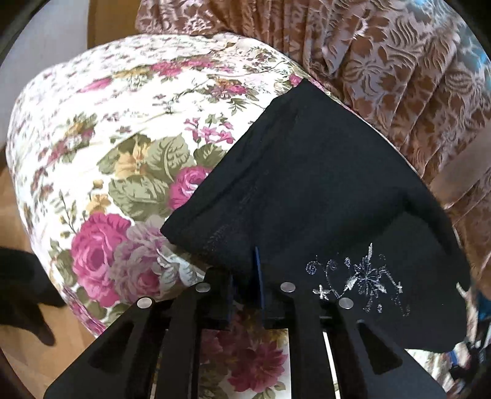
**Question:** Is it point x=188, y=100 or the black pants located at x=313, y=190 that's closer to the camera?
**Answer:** The black pants located at x=313, y=190 is closest.

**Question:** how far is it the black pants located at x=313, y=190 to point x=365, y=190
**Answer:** Just about 8 cm.

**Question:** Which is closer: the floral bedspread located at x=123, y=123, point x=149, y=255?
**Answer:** Closer: point x=149, y=255

